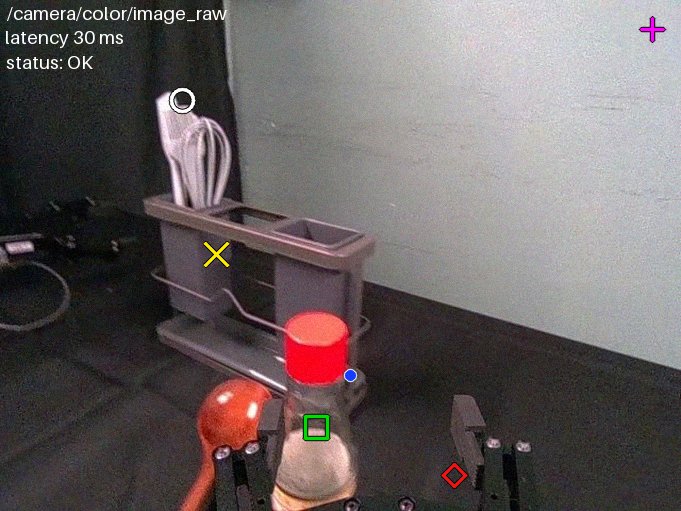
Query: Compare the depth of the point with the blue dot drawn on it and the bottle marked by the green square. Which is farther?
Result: the point with the blue dot drawn on it
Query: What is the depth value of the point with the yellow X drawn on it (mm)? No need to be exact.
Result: 423 mm
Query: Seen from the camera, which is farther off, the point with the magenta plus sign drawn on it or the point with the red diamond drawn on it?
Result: the point with the magenta plus sign drawn on it
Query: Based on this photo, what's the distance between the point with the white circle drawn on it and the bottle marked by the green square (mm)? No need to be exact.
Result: 942 mm
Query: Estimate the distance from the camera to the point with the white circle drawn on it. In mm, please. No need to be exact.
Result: 954 mm
